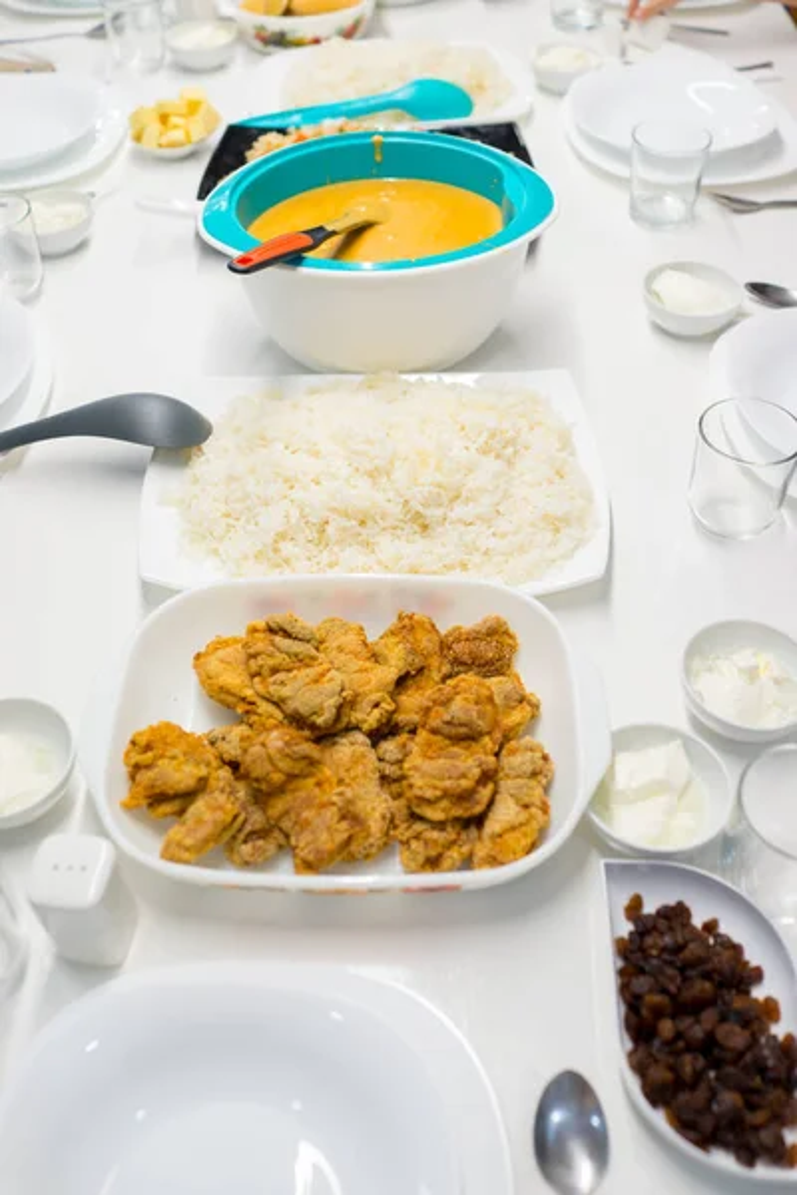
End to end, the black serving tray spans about 0.30m.
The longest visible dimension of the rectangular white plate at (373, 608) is 0.35m.
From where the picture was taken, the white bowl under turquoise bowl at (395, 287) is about 1.24m away.
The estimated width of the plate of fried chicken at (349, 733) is 0.20m.
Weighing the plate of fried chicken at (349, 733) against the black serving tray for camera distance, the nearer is the plate of fried chicken.
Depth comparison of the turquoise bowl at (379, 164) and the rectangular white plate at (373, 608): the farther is the turquoise bowl.
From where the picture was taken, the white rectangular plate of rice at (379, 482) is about 1.18m away.
